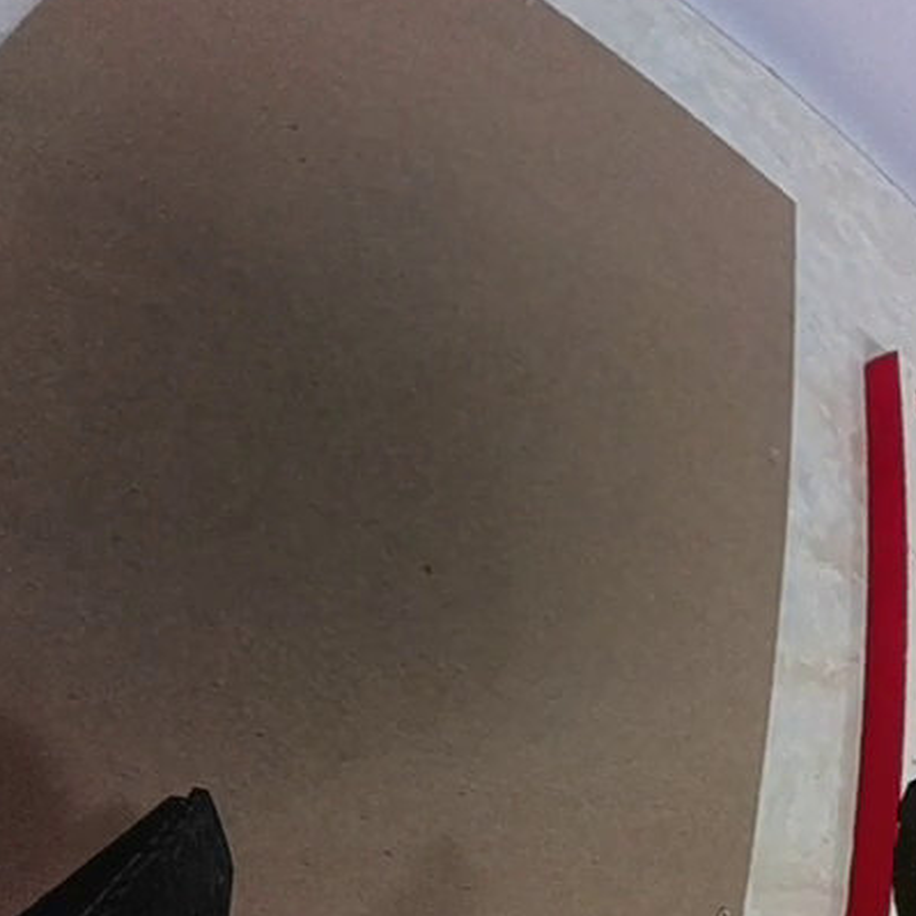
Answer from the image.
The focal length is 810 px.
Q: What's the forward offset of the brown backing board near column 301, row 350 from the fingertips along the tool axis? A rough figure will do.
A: 0.13 m
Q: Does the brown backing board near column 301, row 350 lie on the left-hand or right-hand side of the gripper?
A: left
